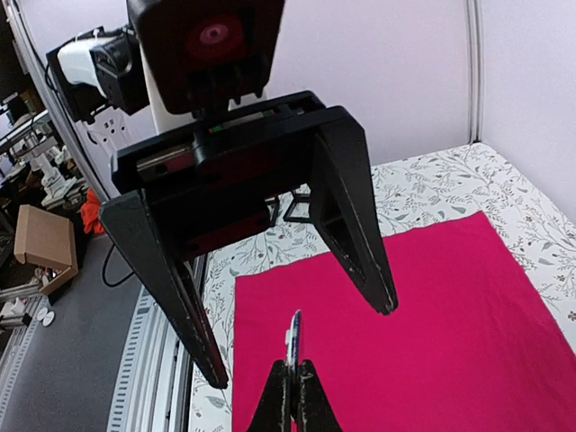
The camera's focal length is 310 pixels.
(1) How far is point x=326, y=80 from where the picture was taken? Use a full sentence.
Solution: The distance between the lens and point x=326, y=80 is 630 millimeters.
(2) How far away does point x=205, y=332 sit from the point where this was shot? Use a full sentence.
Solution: Point x=205, y=332 sits 107 millimeters from the camera.
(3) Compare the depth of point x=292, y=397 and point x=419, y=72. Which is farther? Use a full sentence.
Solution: Of point x=292, y=397 and point x=419, y=72, the one with the larger depth is point x=419, y=72.
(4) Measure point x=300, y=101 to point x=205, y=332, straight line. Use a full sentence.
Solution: The segment joining point x=300, y=101 and point x=205, y=332 has a length of 109 millimeters.
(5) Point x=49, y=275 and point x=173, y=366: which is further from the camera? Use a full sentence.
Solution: Of point x=49, y=275 and point x=173, y=366, the more distant from the viewpoint is point x=49, y=275.
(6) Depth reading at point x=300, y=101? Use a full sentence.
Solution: The photo places point x=300, y=101 at a depth of 138 millimeters.
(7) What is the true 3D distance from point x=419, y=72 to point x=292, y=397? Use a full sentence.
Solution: The estimated distance from point x=292, y=397 to point x=419, y=72 is 739 millimeters.
